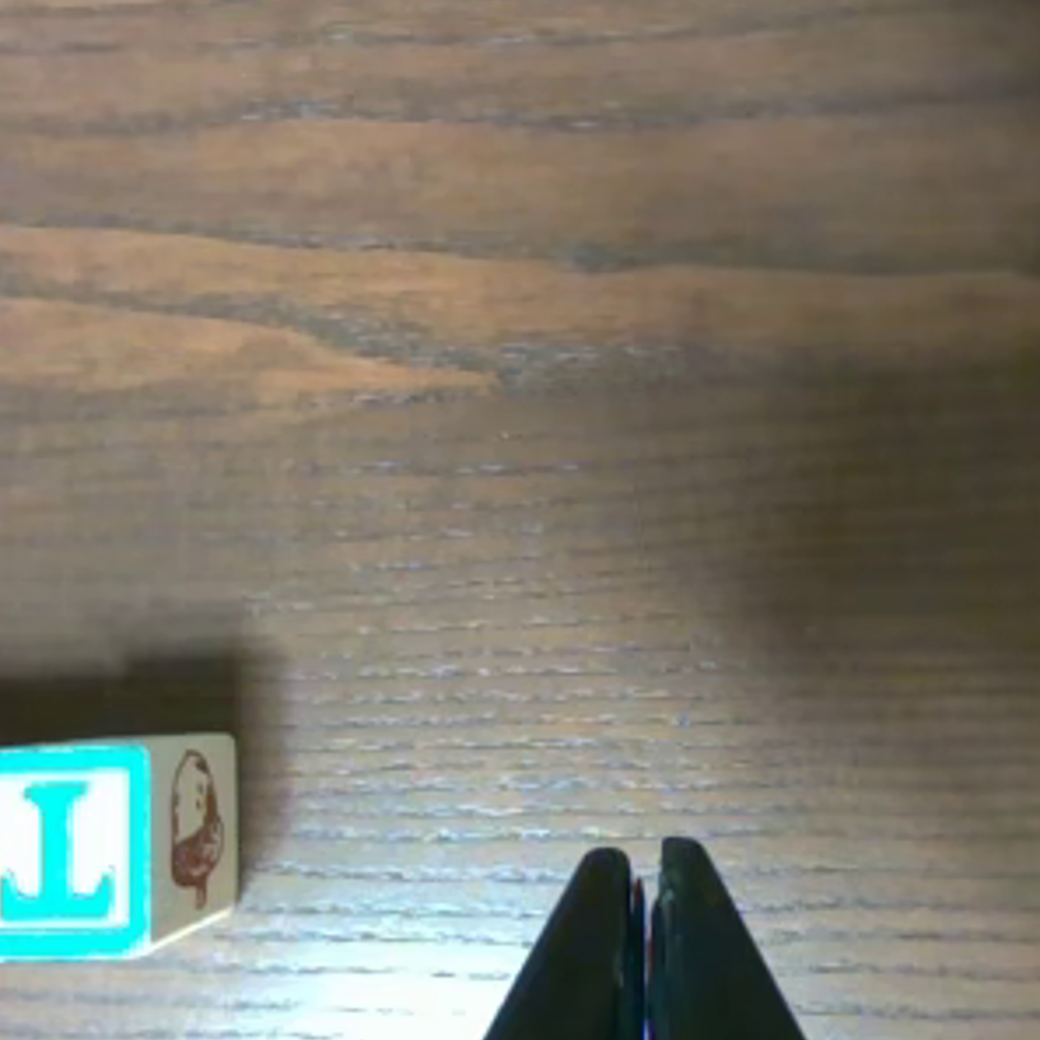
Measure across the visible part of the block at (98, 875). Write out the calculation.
Physical size ≈ 3.0 cm
Opposite edges: (95, 742), (100, 956)
Size in the image = √((100 - 95)² + (956 - 742)²) = 214 px
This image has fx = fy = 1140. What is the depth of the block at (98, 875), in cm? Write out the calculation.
Depth = focal length · physical size / size in the image = 1140 · 3.0 / 214 = 16.0 cm
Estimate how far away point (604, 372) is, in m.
0.20
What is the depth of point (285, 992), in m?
0.19
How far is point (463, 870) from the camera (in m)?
0.19
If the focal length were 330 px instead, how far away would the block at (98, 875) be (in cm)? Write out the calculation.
Depth = focal length · physical size / size in the image = 330 · 3.0 / 214 = 4.6 cm
